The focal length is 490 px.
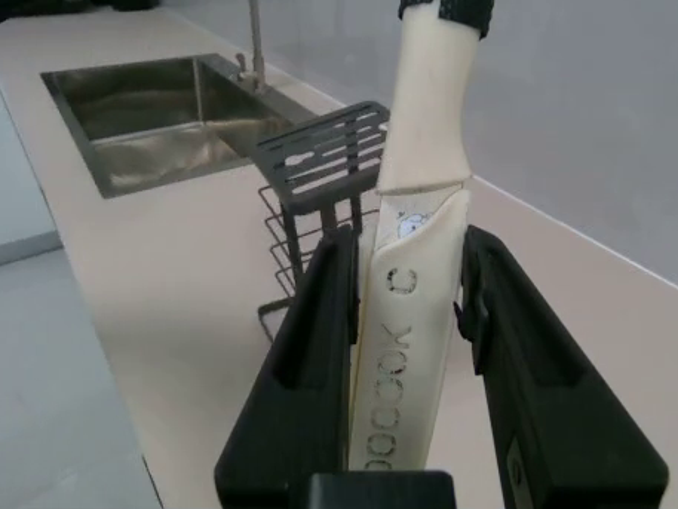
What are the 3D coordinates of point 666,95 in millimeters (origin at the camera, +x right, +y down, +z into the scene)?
(371, -180, 516)

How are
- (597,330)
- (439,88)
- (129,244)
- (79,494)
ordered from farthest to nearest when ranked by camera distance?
1. (79,494)
2. (129,244)
3. (597,330)
4. (439,88)

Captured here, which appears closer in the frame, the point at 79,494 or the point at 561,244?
the point at 561,244

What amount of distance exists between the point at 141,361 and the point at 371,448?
1.355 feet

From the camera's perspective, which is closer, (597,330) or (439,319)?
(439,319)

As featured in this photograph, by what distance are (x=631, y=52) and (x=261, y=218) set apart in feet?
1.615

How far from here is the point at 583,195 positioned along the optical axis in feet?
2.045

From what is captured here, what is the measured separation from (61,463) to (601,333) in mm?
1279

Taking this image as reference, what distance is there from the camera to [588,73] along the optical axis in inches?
22.39

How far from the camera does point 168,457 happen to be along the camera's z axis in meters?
0.405

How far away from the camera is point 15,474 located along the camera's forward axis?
4.003ft

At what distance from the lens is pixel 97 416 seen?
4.304ft

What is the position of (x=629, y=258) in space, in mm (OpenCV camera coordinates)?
(371, 6, 587)

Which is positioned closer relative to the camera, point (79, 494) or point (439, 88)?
point (439, 88)

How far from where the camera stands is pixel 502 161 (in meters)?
0.713

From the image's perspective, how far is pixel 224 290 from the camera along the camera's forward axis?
0.554 m

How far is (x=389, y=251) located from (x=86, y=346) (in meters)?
1.601

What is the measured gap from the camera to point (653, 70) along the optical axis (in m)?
0.519

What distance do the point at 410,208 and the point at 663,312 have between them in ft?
1.720

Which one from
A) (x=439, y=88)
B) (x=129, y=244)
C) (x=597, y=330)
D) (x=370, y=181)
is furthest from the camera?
(x=129, y=244)

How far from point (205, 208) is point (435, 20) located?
24.23 inches

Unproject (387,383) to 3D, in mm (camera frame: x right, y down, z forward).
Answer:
(12, 32, 118)

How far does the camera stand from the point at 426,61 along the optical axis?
103 mm
